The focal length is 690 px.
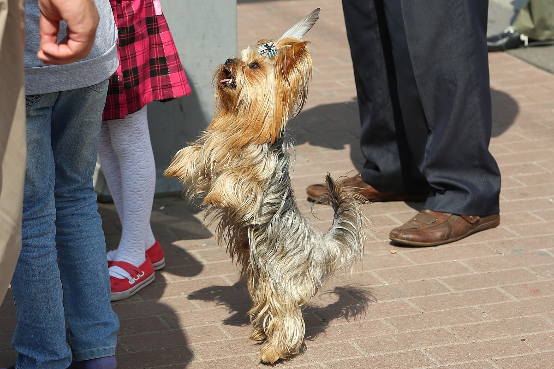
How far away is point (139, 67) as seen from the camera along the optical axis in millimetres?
3340

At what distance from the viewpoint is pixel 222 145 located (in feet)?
8.87

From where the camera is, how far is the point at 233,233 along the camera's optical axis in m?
2.94

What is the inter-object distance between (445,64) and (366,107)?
2.63 feet

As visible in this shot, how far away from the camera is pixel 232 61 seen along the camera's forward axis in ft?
8.44

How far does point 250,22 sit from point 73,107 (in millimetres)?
6307

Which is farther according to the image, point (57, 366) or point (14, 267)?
point (57, 366)

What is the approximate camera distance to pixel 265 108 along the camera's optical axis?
255 cm

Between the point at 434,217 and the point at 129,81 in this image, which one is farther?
the point at 434,217

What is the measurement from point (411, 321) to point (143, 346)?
4.04ft

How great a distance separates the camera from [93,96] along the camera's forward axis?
2.38 meters

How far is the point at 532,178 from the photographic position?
4738mm

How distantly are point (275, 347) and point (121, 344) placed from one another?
71 centimetres

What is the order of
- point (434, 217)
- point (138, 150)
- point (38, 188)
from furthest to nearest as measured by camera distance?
point (434, 217), point (138, 150), point (38, 188)

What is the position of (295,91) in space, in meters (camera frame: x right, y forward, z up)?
(0.07, 2.55, 0.34)

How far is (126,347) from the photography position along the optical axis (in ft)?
9.87

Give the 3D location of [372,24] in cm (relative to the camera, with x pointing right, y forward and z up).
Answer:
(61, 435, 102)

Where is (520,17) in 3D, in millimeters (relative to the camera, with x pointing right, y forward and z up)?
(2632, 7406, 1805)

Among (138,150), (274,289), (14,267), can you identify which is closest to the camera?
(14,267)

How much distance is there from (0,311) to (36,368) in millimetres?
935

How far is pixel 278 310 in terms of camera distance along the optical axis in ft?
9.34

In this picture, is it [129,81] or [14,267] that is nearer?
[14,267]

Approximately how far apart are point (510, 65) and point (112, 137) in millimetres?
5013
